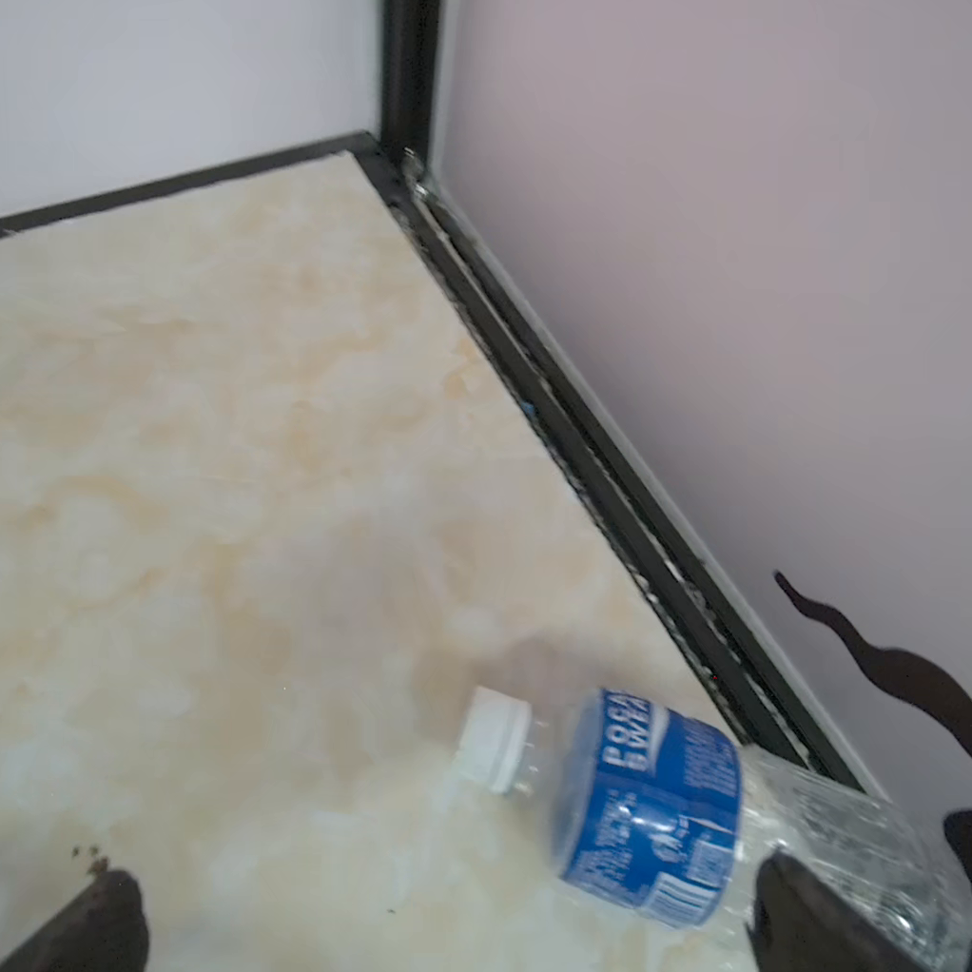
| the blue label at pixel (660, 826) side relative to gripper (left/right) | right |
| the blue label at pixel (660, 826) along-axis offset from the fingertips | 7.3 centimeters |
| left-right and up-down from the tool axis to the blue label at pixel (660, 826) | right 6.7 centimeters and down 7.5 centimeters |
